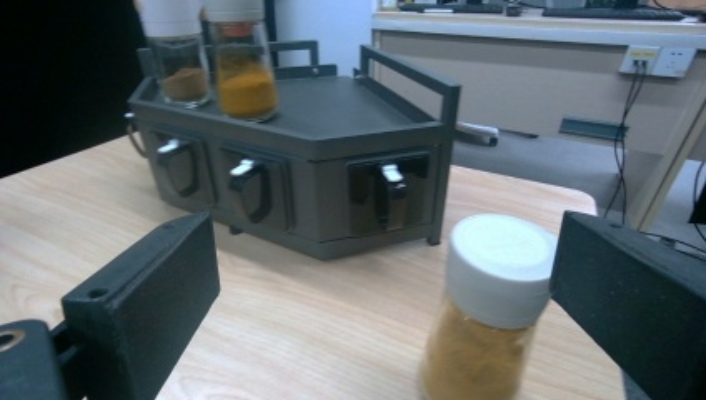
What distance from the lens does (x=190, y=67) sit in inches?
16.18

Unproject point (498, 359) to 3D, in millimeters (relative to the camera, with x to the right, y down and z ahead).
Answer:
(79, 86, 195)

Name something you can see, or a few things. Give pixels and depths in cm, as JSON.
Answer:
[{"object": "jar", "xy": [487, 307], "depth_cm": 17.8}]

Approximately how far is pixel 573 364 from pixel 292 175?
27.5cm

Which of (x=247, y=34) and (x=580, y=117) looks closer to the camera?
(x=247, y=34)

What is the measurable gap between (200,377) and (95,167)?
44.3 cm

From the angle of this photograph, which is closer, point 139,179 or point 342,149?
point 342,149

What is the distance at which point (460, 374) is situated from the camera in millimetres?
208

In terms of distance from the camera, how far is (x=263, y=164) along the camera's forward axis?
13.18 inches

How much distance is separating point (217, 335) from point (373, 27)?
60.66 inches

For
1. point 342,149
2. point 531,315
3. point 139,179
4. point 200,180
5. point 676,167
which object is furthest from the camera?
point 676,167

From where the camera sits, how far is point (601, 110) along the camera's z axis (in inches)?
53.26

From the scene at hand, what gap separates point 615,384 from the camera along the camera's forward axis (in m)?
0.262

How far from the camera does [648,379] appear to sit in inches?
2.70

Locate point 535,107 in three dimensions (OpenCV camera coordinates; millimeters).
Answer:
(737, -372, 1451)

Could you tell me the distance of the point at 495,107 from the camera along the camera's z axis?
4.992 ft

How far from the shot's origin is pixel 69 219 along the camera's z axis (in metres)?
0.436

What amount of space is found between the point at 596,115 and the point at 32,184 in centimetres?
165.7
